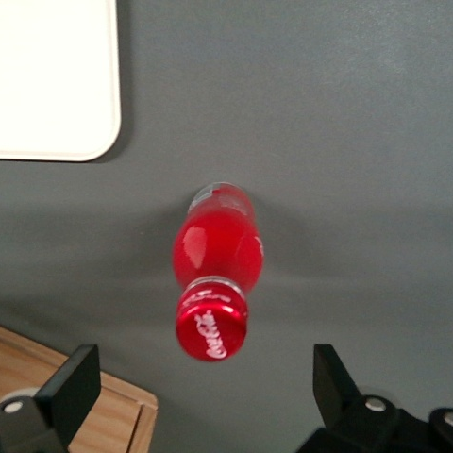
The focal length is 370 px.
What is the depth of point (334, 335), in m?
0.341
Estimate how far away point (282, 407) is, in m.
0.363
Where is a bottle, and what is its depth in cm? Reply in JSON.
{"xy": [217, 250], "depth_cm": 17.5}
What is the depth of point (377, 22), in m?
0.267
